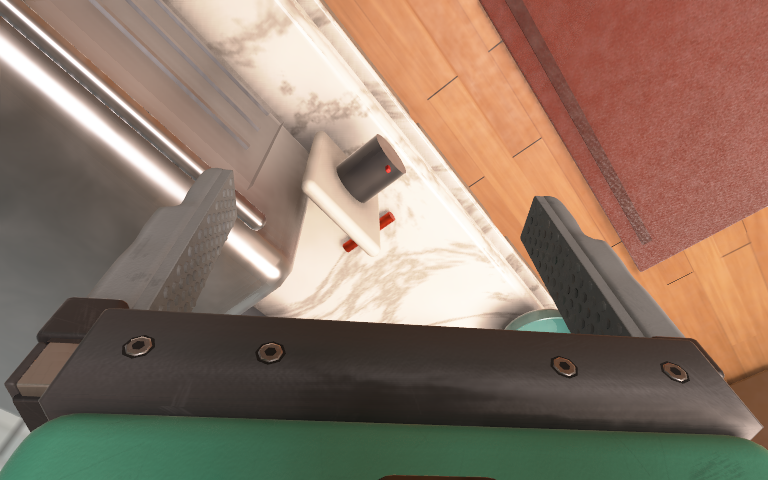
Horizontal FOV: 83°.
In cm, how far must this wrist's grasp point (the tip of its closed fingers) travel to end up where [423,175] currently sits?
45.4

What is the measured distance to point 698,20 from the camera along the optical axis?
1330 millimetres

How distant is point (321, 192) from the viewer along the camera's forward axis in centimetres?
44.1

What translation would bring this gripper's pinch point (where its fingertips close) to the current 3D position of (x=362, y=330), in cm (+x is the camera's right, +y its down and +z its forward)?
(-0.4, 2.9, -8.7)

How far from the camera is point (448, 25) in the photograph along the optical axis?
1.336 meters

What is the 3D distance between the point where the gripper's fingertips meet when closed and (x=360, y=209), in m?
0.340

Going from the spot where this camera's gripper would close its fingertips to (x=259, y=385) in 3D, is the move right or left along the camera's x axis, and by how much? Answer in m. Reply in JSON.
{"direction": "left", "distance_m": 0.019}

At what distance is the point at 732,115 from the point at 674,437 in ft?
6.265

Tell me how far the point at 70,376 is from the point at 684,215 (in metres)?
2.084

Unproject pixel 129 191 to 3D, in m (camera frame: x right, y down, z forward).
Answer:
(-0.189, -0.036, 0.320)

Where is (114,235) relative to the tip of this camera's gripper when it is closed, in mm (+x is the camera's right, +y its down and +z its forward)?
(-214, 9, 177)

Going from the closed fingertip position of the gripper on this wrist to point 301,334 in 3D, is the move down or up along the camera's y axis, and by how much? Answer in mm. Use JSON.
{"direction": "down", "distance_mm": 29}

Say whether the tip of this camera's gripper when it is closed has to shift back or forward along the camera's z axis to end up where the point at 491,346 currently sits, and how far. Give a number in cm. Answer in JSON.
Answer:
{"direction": "back", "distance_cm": 8.7}

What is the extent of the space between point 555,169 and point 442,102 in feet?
1.682

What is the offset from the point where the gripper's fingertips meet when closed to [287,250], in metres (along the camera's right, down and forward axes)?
(-0.087, 0.022, 0.224)

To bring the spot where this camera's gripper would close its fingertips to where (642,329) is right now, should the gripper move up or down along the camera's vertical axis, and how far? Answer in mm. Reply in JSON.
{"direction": "down", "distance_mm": 35}

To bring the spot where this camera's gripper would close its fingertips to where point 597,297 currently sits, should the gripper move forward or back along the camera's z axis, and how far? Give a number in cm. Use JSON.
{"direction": "back", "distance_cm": 4.6}

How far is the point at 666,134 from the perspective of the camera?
5.032 ft

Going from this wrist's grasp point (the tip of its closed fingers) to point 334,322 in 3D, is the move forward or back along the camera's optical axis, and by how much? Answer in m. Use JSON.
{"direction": "back", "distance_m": 0.086}

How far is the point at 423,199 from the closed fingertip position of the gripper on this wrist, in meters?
0.469
